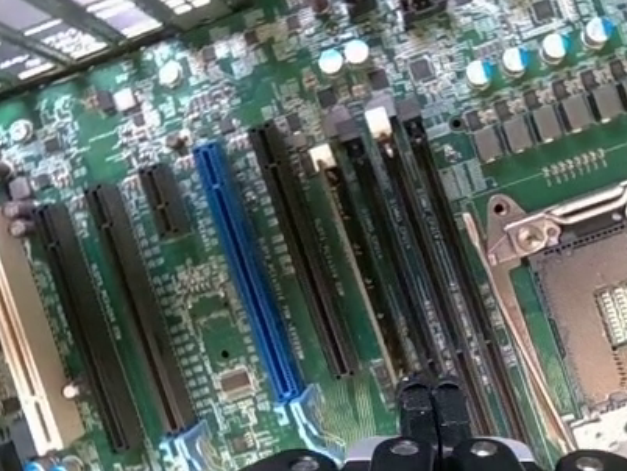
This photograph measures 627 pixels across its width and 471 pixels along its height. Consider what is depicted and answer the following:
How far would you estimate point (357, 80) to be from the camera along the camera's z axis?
21.1 cm

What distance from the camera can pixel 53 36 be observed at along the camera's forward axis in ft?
0.662

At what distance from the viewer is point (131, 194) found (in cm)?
22.5

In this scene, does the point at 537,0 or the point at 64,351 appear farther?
the point at 64,351

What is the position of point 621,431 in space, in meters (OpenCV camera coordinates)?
(0.102, 0.065, 0.193)

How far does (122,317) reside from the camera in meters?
0.226

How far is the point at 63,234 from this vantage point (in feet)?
0.729

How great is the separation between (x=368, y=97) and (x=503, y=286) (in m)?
0.079

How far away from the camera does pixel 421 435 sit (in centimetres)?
12.5

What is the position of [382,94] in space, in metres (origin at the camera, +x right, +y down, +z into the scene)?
(0.024, -0.048, 0.209)

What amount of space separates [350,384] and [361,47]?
0.114 m

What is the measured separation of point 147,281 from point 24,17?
9.1 cm

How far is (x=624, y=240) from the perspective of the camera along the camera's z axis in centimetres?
19.3

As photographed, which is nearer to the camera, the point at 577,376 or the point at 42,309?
the point at 577,376

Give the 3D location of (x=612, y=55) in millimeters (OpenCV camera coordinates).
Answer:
(100, -61, 195)

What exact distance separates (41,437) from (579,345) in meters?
0.182

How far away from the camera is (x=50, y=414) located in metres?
0.215

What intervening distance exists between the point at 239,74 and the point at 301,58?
23 mm

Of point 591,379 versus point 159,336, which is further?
point 159,336

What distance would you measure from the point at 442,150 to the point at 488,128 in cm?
1.8

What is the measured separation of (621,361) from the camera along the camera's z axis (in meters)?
0.194
